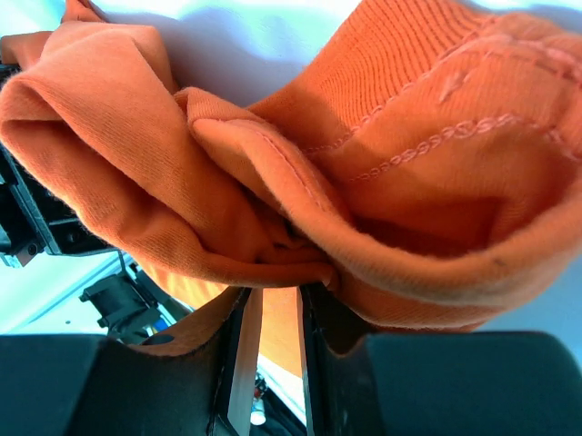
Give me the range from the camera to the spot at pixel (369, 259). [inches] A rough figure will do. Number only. 3
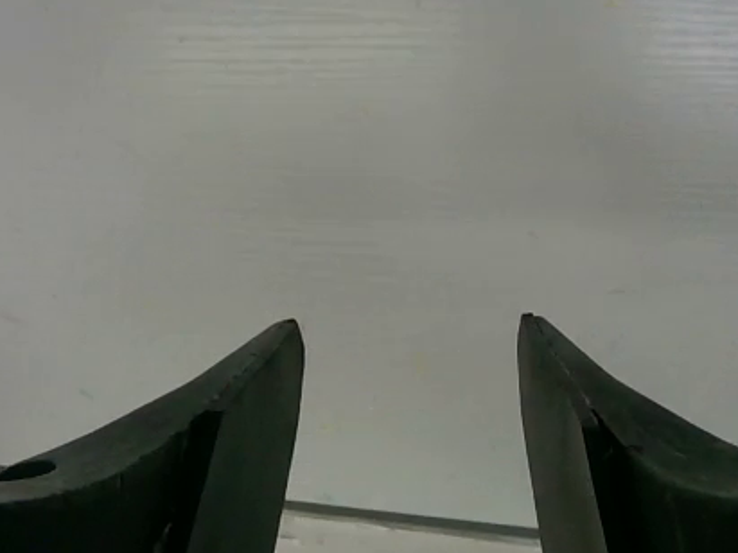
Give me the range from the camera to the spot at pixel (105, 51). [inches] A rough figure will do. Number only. 10
